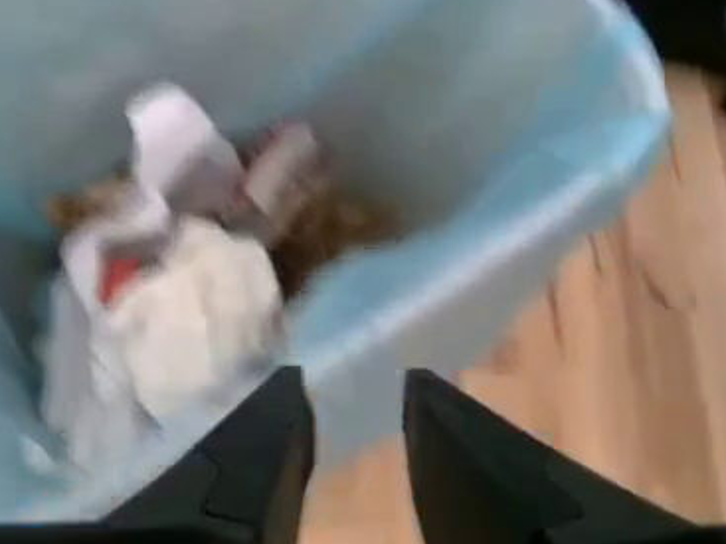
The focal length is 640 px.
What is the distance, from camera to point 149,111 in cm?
24.8

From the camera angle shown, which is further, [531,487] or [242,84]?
[242,84]

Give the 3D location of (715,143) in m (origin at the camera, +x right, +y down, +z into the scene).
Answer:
(0.289, -0.106, 0.557)

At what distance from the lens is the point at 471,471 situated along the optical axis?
0.248 ft

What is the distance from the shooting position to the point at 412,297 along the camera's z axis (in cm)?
13.9

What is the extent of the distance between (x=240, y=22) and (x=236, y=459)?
21.3 cm

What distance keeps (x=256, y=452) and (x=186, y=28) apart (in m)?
0.213

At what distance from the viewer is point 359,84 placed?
258 mm

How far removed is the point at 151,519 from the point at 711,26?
640 millimetres

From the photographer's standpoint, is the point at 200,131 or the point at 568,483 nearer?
the point at 568,483

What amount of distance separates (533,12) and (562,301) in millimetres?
306

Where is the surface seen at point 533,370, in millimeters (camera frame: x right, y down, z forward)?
(116, 68, 450)

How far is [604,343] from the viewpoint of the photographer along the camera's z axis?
1.531 ft

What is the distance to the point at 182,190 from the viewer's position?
25.7cm

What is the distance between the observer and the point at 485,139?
23.1 cm

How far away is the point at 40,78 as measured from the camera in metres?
0.231

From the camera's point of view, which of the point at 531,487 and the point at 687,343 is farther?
the point at 687,343
